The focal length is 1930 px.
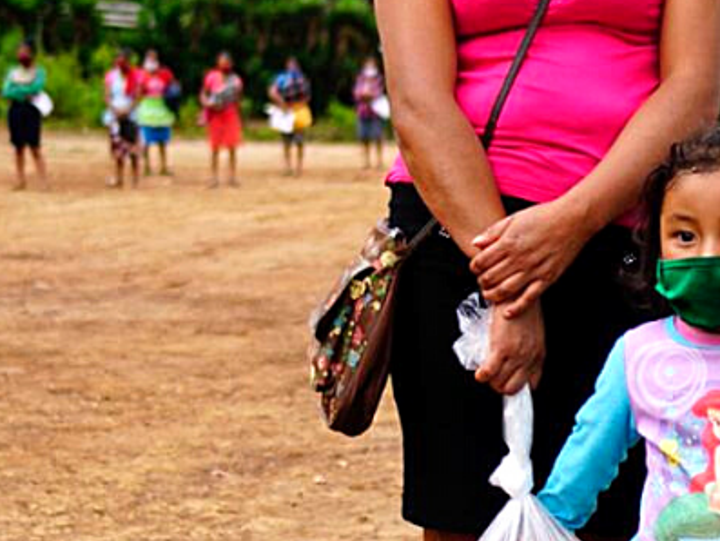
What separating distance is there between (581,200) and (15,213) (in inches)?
535

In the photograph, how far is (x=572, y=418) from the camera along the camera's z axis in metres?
2.81

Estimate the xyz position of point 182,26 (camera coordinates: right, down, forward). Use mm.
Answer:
(-2825, -3885, 30891)

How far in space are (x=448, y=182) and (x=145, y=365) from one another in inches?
237

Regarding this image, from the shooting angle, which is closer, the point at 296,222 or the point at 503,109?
the point at 503,109

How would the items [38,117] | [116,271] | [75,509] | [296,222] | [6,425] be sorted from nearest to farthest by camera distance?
[75,509], [6,425], [116,271], [296,222], [38,117]

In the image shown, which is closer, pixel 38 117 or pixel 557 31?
pixel 557 31

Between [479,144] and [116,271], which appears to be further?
[116,271]

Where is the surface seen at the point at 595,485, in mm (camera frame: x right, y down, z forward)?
(323, 295, 2645)

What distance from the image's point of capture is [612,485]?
2.79 m

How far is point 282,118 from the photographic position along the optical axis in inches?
799

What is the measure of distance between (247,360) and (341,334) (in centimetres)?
585

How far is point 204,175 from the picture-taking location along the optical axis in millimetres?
20520

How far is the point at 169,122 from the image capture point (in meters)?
19.5

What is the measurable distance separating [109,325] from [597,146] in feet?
23.9

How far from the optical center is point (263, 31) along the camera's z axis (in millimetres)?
30649

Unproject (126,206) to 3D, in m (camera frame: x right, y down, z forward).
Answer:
(-1.97, -0.55, 16.50)

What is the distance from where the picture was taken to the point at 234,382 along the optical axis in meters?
8.12

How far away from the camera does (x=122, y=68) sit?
19.0 metres

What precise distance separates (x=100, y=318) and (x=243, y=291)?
4.05 feet

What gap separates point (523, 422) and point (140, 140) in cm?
1674

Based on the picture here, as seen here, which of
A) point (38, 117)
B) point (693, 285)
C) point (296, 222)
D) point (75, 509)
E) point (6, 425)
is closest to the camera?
point (693, 285)

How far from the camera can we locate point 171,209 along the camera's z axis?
16.2m
